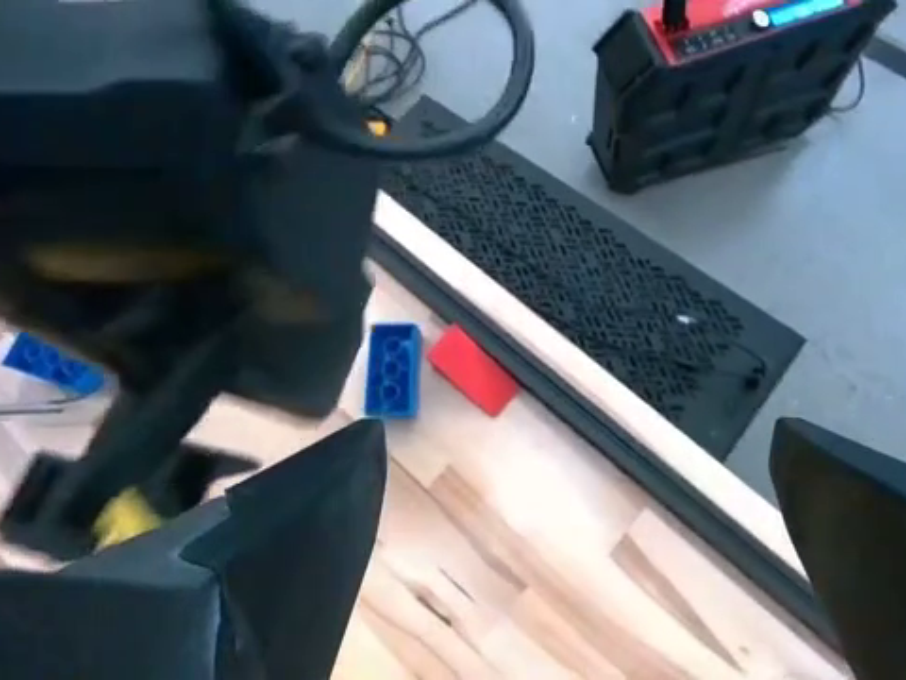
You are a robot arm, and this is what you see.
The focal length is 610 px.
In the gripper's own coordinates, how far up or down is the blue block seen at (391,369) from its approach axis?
10.9 cm down

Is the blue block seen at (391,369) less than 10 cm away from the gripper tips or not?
no

